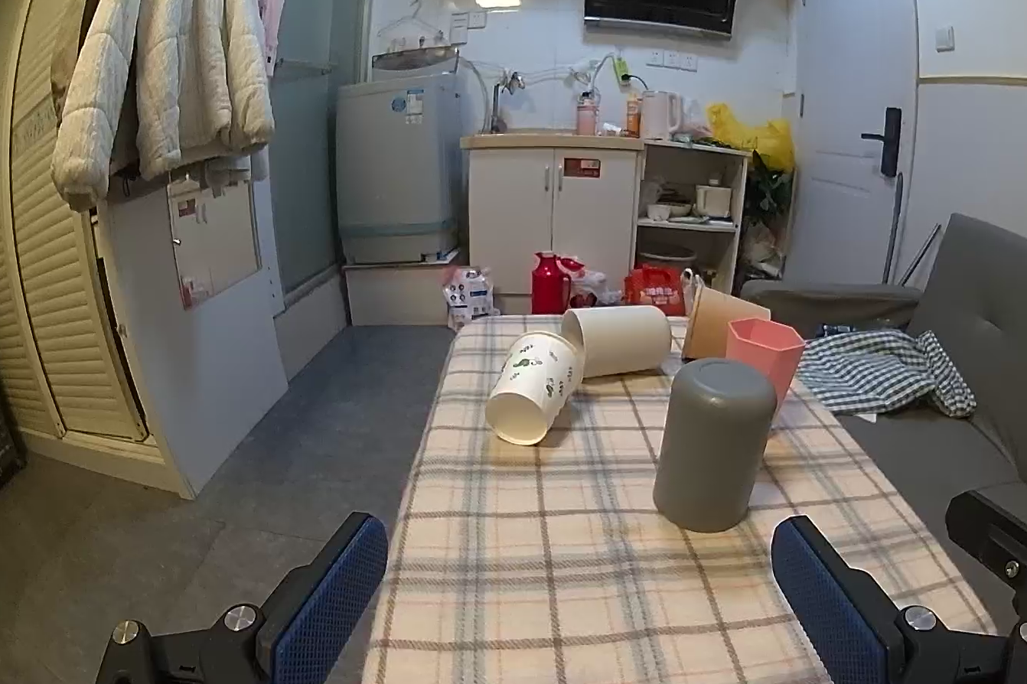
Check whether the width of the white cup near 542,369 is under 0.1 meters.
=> Yes
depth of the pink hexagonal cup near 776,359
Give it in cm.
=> Roughly 35.0 centimeters
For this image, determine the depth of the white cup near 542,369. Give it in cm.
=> Roughly 37.8 centimeters
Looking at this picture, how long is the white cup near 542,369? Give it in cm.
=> Roughly 10.0 centimeters
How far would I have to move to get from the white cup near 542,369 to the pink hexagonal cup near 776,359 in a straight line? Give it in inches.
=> Roughly 7.4 inches
